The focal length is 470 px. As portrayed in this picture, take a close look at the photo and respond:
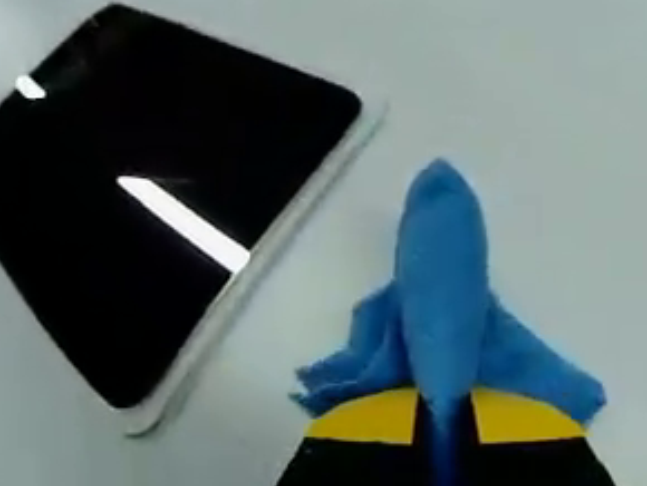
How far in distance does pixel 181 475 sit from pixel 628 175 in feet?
0.643

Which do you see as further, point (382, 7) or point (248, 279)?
point (382, 7)

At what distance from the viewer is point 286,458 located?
13.6cm

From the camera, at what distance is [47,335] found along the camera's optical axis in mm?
165

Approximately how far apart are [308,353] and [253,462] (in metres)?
0.041

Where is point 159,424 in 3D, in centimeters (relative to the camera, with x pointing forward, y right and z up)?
(14.8, -5.8, -6.3)

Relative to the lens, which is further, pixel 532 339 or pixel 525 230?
pixel 525 230

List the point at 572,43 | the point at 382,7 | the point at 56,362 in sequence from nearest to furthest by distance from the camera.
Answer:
1. the point at 56,362
2. the point at 572,43
3. the point at 382,7

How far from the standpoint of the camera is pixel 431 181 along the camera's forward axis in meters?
0.126

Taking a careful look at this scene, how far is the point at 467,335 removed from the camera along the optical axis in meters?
0.108

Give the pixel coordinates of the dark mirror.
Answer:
[137, 181]

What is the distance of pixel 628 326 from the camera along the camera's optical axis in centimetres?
13.1

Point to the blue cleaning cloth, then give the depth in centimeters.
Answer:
(445, 304), 11.2 centimeters

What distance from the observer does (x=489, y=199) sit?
16.2cm

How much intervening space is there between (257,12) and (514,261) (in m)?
0.193

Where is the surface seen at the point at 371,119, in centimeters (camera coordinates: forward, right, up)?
(18.5, 1.9, 5.0)

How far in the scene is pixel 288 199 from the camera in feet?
0.561

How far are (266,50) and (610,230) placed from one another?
17.9 cm

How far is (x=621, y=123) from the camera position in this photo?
16.6cm
